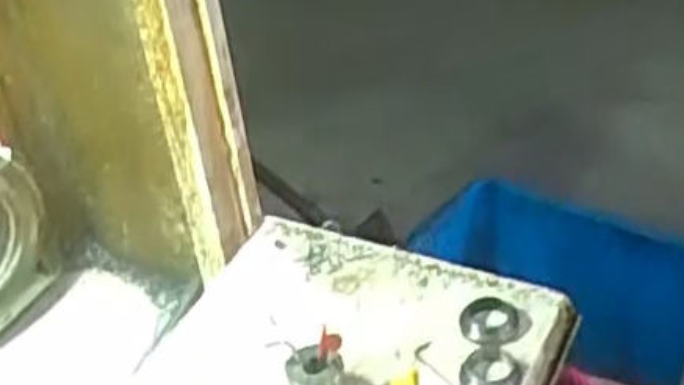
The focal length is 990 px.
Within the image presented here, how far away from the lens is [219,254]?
1057mm

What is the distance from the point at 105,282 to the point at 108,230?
0.072 metres

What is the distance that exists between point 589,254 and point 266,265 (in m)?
0.838

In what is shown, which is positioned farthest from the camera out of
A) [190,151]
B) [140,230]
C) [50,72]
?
[140,230]

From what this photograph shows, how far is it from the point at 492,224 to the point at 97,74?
0.814m

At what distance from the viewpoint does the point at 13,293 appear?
1162 millimetres

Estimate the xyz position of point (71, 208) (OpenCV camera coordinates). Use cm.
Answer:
(-36.4, 2.2, 133.9)

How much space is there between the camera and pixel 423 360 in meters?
0.864

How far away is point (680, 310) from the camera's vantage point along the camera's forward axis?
1.748m

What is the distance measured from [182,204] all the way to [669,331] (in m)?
0.998

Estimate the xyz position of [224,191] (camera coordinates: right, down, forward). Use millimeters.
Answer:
(-126, -1, 1068)

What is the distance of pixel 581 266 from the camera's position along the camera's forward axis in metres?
1.661

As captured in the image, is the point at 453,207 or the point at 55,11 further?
the point at 453,207

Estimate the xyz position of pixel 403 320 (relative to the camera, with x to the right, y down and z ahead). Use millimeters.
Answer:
(56, 117, 901)

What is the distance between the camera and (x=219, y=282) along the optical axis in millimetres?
970

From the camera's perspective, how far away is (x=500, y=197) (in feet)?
5.675

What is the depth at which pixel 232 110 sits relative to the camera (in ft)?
3.514

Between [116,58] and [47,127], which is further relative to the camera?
[47,127]

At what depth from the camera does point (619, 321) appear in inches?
67.06

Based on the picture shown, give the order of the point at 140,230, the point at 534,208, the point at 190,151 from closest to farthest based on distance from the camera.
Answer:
the point at 190,151
the point at 140,230
the point at 534,208

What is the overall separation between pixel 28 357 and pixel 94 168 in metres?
0.256

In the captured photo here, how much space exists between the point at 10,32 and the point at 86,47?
9.9 cm

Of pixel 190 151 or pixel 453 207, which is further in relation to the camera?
pixel 453 207
